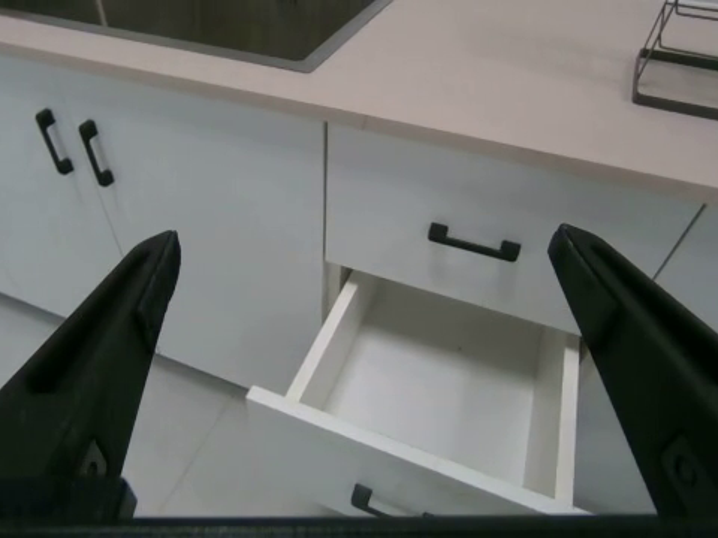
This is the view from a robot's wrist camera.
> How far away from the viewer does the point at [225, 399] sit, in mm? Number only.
1028
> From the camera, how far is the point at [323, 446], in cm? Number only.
51.7
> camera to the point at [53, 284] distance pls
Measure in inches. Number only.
37.4
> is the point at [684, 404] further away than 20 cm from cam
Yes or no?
no
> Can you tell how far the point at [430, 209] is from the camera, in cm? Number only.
55.2
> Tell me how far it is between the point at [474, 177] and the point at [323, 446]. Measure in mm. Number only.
324
